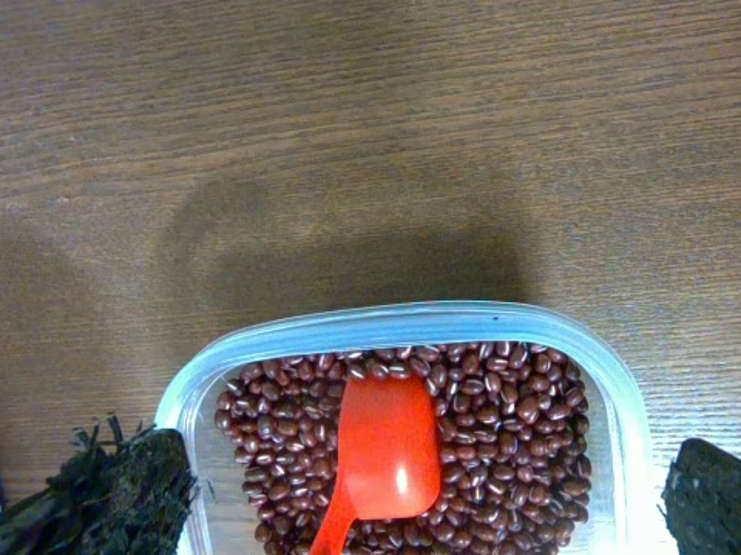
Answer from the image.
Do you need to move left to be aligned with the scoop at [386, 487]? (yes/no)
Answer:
Yes.
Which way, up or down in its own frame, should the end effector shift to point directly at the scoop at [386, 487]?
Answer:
Down.
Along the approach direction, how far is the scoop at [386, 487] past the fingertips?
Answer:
Approximately 52mm.
